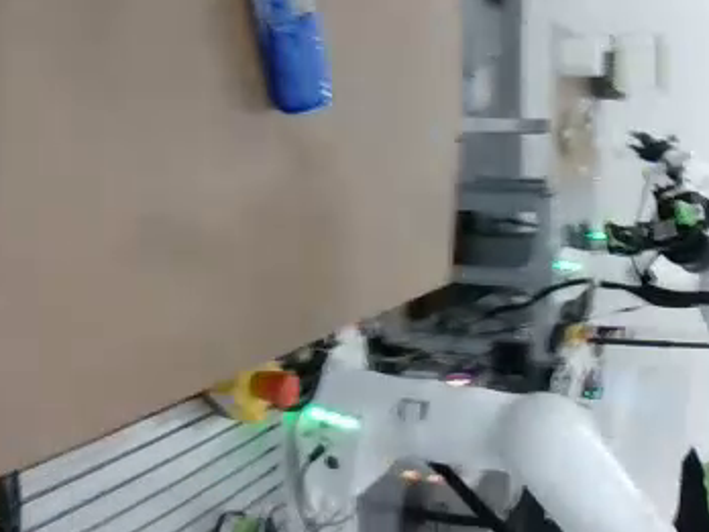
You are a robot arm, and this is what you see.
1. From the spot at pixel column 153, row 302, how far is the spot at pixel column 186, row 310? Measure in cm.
5.1
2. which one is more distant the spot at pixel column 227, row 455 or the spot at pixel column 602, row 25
spot at pixel column 602, row 25
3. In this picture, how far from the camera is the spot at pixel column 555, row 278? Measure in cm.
246.4
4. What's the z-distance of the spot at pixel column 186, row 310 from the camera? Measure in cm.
67.4
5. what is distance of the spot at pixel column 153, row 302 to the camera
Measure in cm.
62.8
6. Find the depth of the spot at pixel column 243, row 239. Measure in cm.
75.8
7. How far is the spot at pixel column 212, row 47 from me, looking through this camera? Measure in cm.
66.3
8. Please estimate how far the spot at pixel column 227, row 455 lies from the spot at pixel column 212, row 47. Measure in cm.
52.2
